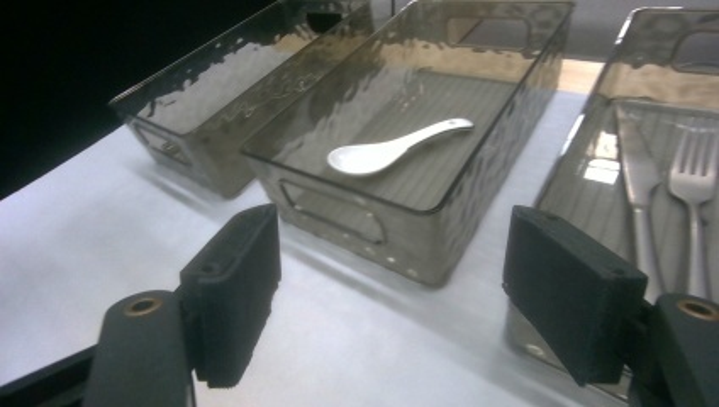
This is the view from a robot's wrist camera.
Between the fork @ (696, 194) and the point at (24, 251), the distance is 56 cm.
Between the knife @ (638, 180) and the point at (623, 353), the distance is 24 cm.
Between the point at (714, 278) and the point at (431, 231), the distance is 16 cm.
